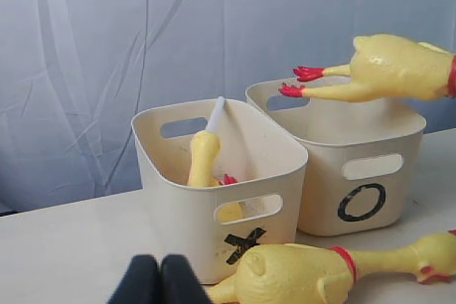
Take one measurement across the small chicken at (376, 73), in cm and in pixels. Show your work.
True span ≈ 7.4 cm
Endpoints: (375, 35), (377, 97)
Span in pixels = √((377 − 375)² + (97 − 35)²) = 62 px
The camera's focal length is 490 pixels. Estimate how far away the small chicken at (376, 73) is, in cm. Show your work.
Depth = focal length × true span ÷ span in pixels = 490 × 7.4 ÷ 62 = 58.5 cm
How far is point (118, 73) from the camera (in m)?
0.841
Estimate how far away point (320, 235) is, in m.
0.658
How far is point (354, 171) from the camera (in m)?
0.615
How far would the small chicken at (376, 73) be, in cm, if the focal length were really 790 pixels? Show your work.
Depth = focal length × true span ÷ span in pixels = 790 × 7.4 ÷ 62 = 94.3 cm
